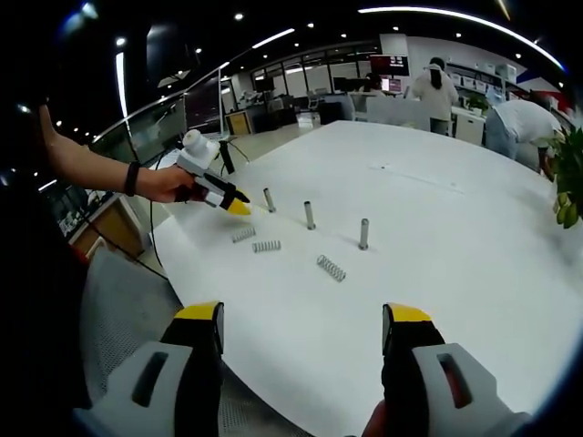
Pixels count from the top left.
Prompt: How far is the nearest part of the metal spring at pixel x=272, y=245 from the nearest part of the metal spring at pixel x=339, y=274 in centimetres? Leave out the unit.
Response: 7.7

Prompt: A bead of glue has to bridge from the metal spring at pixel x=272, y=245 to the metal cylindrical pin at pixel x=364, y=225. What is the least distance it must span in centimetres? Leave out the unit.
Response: 13.7

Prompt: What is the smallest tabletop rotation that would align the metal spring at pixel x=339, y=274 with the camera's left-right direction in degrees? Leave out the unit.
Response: 55

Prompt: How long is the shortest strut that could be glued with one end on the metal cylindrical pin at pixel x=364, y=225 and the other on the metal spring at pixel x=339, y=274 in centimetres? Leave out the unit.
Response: 5.4

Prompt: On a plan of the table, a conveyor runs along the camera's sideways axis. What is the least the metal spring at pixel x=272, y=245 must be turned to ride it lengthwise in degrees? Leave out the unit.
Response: 1

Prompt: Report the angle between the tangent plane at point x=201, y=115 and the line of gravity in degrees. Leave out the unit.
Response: 12

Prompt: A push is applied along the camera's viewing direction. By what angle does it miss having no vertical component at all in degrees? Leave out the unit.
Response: 38

